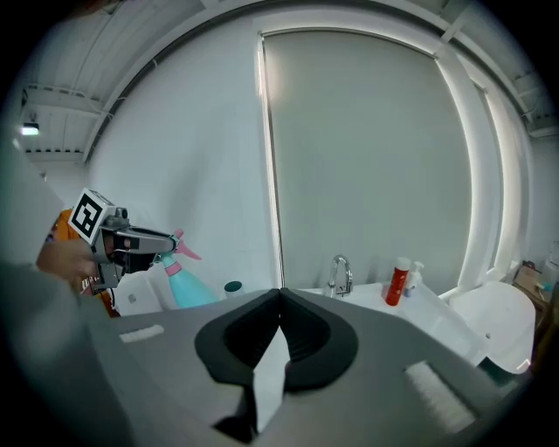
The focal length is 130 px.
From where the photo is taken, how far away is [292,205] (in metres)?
0.634

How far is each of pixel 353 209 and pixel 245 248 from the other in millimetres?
535

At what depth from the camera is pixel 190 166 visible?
54.3 cm

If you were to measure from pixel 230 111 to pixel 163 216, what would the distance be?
66.5 cm

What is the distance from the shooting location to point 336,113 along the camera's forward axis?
1.697 ft

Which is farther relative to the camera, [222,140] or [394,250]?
[394,250]

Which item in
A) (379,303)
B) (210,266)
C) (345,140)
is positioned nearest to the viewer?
(379,303)

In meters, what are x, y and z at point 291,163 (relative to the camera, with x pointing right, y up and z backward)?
(0.053, 0.286, -0.600)

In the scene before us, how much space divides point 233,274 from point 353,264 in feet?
2.022

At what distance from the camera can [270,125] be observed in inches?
22.85

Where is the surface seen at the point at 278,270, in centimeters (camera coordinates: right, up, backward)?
(-1.0, -24.4, -66.6)

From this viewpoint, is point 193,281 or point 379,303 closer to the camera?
point 193,281

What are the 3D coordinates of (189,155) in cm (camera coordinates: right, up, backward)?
(-44.9, 33.4, -53.5)

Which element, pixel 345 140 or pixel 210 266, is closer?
pixel 345 140

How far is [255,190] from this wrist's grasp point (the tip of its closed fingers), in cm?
45.5

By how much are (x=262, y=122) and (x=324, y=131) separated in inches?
11.66

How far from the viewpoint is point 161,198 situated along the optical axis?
60.7 centimetres

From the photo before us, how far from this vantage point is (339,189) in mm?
585

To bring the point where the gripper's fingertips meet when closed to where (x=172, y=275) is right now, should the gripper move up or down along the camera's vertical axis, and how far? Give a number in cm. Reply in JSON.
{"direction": "down", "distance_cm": 4.8}

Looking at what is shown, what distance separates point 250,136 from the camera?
0.478m

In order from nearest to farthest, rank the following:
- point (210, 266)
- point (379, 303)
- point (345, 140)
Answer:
1. point (379, 303)
2. point (345, 140)
3. point (210, 266)

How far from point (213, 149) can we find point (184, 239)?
483 mm

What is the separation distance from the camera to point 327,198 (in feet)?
1.973

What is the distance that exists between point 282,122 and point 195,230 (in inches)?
27.34

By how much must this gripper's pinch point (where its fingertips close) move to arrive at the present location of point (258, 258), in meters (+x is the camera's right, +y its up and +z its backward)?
(-0.090, -0.103, -0.456)

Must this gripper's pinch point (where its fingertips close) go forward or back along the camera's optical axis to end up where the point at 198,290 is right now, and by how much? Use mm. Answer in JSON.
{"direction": "forward", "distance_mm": 119}

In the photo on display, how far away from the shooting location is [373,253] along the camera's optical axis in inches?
23.89
